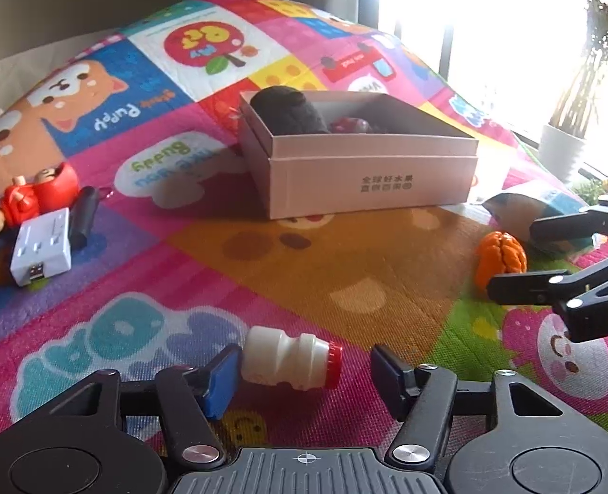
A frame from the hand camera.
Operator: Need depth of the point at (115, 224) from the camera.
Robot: 27.6 cm
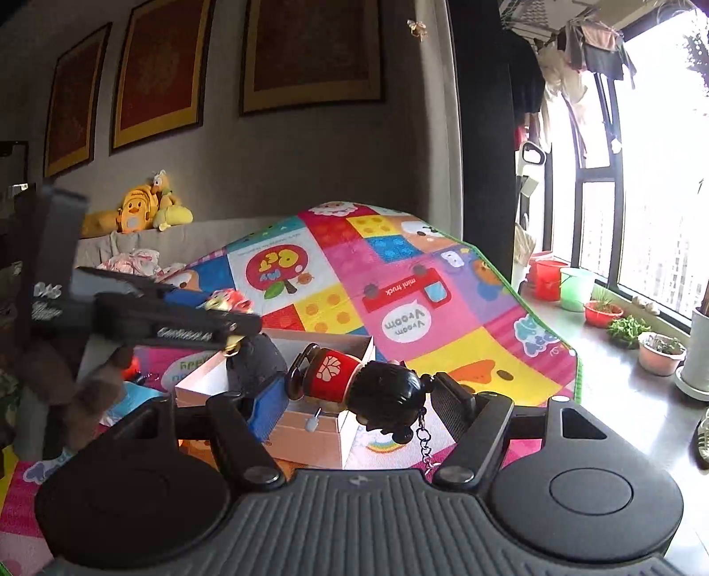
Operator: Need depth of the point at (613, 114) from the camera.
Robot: 171.4 cm
